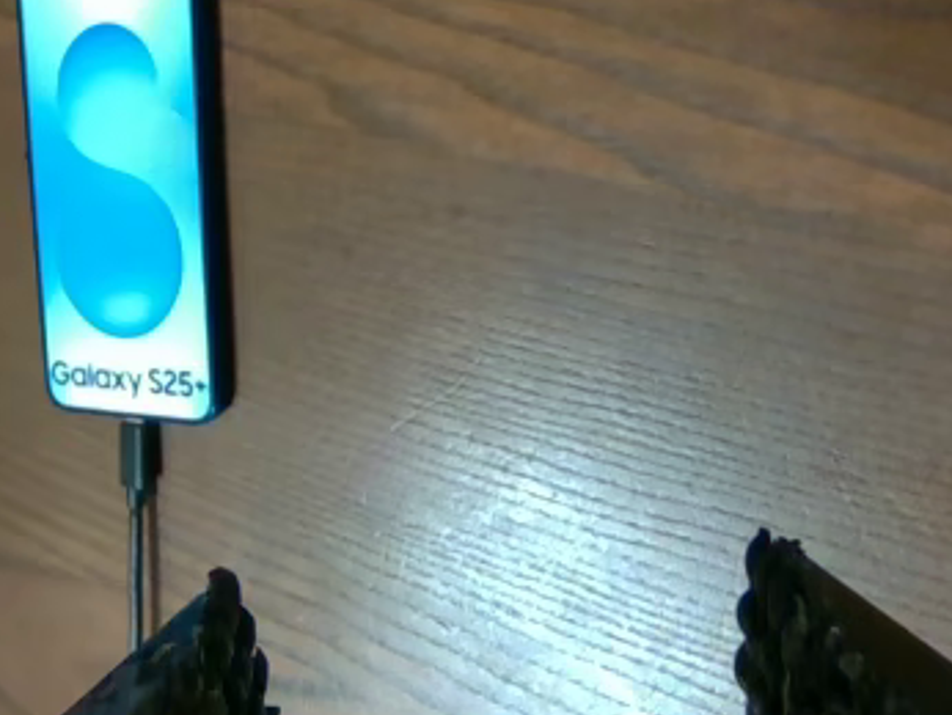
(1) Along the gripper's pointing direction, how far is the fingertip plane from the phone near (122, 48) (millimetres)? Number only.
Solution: 218
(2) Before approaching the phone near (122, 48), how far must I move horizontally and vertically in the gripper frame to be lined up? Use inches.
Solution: left 4.4; up 1.3
